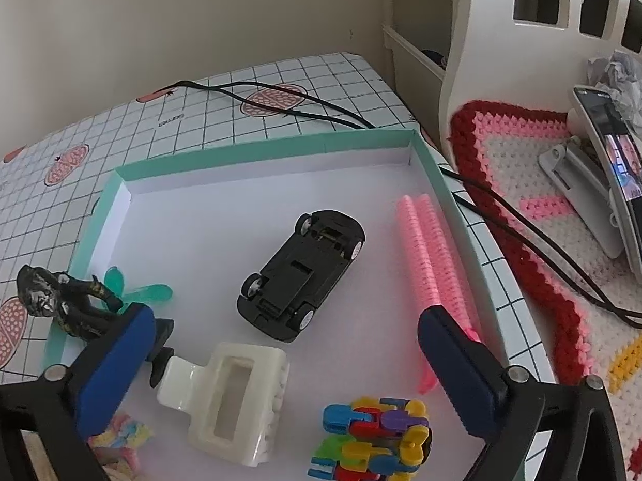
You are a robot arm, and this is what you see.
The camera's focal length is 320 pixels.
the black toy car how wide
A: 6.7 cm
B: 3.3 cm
B: 3.3 cm
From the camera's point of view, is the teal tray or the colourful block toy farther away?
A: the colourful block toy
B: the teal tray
B: the teal tray
